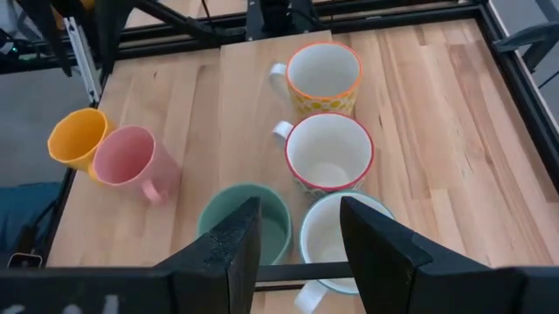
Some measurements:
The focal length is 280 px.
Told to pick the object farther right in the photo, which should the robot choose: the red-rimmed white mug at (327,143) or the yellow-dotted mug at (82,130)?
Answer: The red-rimmed white mug
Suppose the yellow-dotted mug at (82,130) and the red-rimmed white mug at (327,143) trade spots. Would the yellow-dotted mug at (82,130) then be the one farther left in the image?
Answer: No
